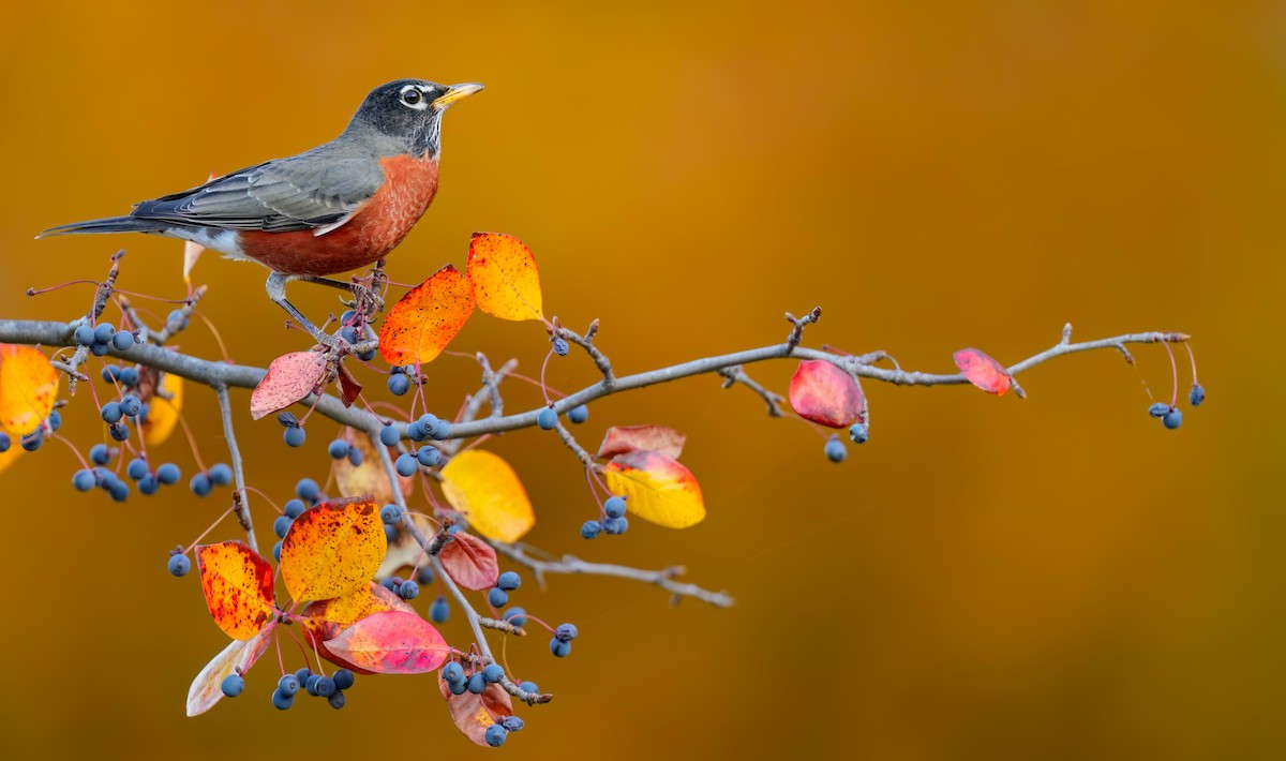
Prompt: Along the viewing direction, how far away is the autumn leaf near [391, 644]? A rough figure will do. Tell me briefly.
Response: The camera is 82 centimetres from the autumn leaf near [391, 644].

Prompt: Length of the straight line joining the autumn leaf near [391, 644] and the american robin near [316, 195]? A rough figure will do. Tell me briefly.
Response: Just about 26 centimetres.

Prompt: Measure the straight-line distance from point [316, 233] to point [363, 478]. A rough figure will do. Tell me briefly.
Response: Best guess: 18 centimetres.

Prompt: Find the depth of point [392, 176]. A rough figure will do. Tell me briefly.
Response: Its depth is about 93 centimetres.

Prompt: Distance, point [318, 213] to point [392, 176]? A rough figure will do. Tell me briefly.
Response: I get 4 centimetres.

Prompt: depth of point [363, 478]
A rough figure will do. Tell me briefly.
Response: Point [363, 478] sits about 104 centimetres away.

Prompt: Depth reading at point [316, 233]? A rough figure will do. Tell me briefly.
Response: Depth: 92 centimetres.

